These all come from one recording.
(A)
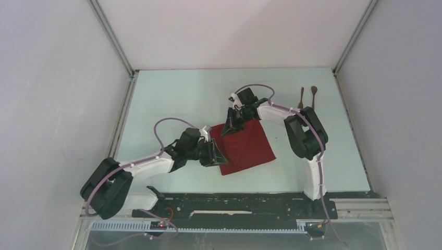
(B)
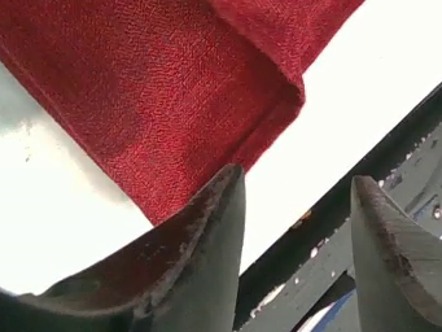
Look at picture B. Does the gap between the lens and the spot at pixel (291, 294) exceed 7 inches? yes
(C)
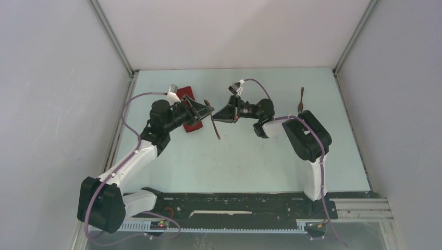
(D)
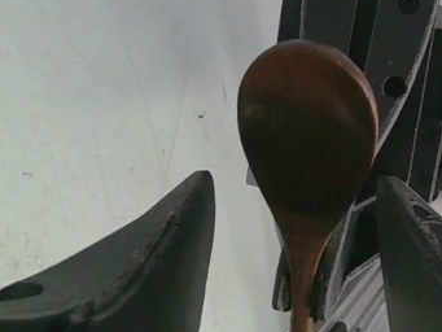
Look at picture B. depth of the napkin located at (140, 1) ~7 inches
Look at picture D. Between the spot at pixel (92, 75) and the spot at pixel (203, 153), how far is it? ~5 inches
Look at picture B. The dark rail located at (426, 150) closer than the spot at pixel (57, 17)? no
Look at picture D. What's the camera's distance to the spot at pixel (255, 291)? ~22 inches
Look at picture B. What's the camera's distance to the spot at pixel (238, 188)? ~5 inches
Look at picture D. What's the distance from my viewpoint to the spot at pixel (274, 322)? ~23 inches
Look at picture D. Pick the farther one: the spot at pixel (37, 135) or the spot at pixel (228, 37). the spot at pixel (228, 37)
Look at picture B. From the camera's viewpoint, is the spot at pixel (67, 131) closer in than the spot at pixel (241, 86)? yes
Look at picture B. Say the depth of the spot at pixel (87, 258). ~8 inches
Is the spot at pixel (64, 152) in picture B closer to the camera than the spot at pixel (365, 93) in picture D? no
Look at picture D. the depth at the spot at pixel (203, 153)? ~20 inches
